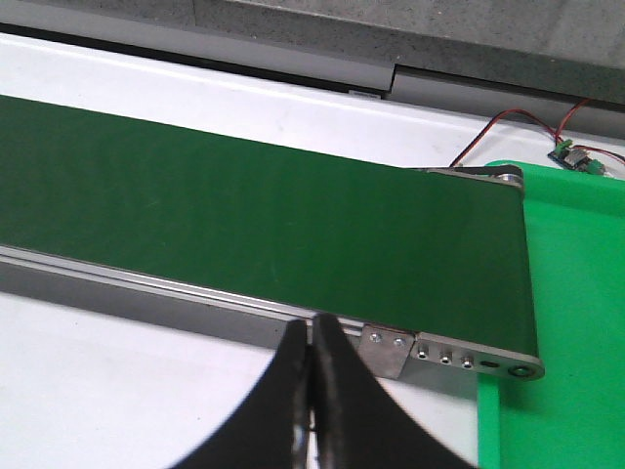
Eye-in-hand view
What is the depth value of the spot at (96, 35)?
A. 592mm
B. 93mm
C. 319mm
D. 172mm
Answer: A
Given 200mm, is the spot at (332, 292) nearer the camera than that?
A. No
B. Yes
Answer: A
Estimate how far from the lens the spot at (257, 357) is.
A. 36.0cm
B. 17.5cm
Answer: A
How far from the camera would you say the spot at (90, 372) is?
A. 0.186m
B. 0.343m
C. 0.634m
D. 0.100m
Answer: B
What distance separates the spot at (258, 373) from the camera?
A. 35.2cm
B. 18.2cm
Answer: A
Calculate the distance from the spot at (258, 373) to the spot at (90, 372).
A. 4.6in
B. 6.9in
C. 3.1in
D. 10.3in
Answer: A
